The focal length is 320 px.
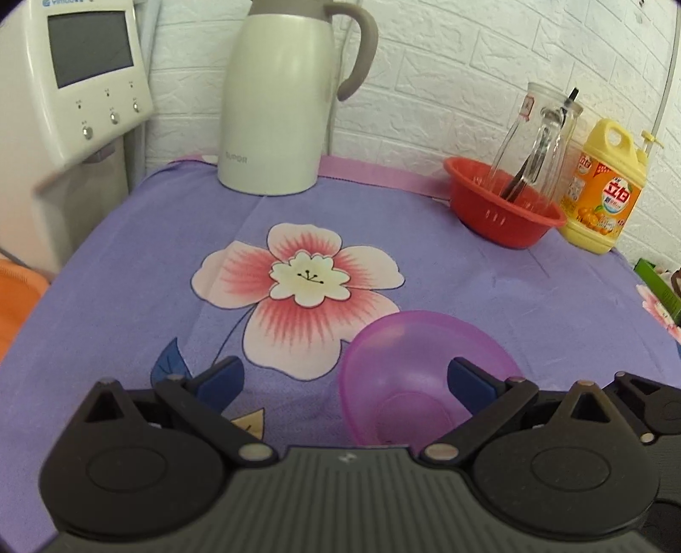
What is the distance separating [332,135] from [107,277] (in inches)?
14.10

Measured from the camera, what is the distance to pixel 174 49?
0.309 m

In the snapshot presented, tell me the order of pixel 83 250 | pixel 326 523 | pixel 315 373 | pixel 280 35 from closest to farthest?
pixel 326 523, pixel 315 373, pixel 83 250, pixel 280 35

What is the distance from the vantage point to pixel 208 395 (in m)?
0.102

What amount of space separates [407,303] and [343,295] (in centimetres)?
4.9

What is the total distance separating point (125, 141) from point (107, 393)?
485 millimetres

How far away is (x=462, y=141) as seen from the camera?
0.442 meters

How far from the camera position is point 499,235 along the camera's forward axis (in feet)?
1.151

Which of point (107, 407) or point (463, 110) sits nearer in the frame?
point (107, 407)

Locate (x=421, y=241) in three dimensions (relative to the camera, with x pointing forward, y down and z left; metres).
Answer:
(0.322, -0.042, -0.073)

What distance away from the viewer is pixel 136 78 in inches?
11.26

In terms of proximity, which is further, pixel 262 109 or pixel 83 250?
pixel 262 109

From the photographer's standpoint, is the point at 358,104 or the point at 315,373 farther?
the point at 358,104

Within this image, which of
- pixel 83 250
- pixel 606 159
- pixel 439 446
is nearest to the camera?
pixel 439 446

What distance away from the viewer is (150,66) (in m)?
0.317

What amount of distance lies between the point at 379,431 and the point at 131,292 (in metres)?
0.189

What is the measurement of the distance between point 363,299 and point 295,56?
0.244 metres

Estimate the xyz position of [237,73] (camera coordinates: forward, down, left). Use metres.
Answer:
(0.261, -0.216, 0.118)

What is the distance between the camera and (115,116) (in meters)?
0.261

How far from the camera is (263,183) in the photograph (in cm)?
32.9

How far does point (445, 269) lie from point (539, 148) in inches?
8.18

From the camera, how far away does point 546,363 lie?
0.721ft

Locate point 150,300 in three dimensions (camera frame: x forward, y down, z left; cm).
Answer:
(18.8, 1.2, 13.9)
